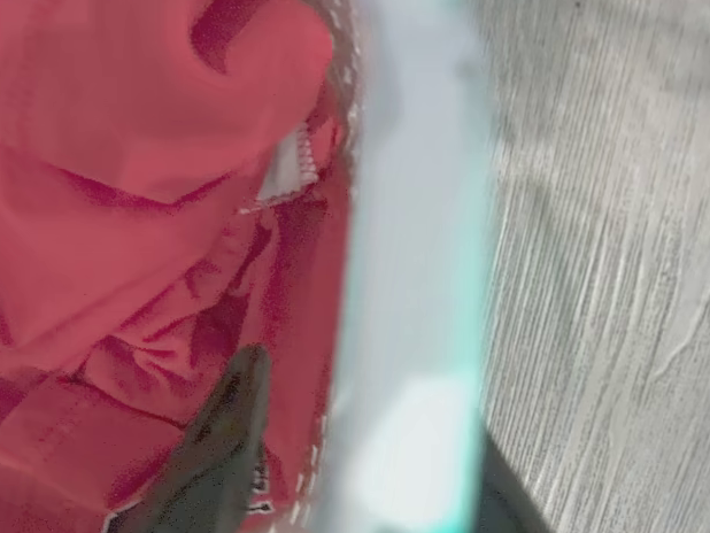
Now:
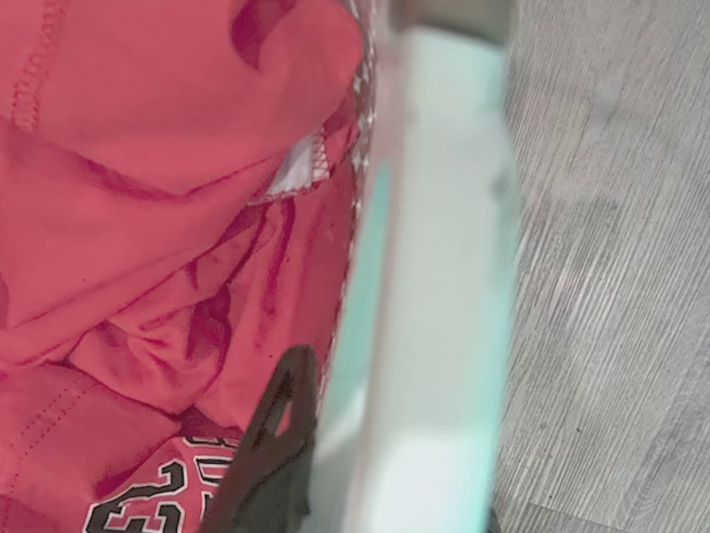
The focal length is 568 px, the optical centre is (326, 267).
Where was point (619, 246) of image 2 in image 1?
out of view
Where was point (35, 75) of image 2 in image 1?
moved
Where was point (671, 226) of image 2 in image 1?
out of view
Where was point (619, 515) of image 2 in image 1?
out of view
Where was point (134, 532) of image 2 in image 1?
out of view
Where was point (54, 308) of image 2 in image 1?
moved
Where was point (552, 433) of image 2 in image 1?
out of view
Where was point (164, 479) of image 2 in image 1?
out of view
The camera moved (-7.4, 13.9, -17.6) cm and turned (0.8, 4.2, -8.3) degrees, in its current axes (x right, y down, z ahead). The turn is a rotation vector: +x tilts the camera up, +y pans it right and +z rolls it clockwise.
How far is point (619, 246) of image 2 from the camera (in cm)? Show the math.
In image 1: out of view, so can't triangulate
Estimated depth: about 39.3 cm
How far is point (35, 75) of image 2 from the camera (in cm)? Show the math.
In image 1: it moved, so can't triangulate
Estimated depth: about 13.0 cm
